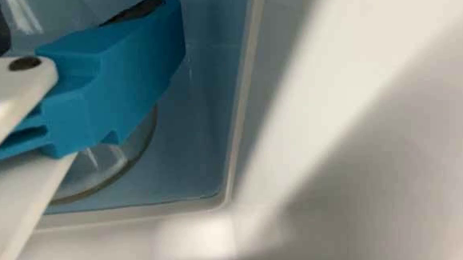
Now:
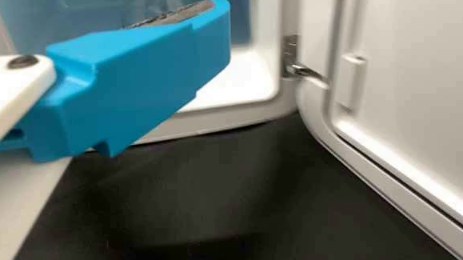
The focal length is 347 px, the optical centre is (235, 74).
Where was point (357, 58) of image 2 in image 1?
out of view
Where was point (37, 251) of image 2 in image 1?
out of view
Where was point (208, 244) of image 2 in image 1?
out of view
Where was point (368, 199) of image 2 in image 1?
out of view
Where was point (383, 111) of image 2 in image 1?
out of view
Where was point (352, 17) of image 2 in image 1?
out of view
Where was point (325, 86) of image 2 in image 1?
out of view
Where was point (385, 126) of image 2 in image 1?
out of view
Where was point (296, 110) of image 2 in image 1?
out of view
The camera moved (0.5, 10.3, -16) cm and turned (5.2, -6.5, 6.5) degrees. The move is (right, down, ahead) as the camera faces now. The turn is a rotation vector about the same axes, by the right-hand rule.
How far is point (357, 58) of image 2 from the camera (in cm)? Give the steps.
Same point in image 1: out of view, so can't triangulate
Depth by eye ≈ 19.5 cm
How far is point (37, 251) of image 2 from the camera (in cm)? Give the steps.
Same point in image 1: out of view, so can't triangulate
Depth by eye ≈ 20.3 cm
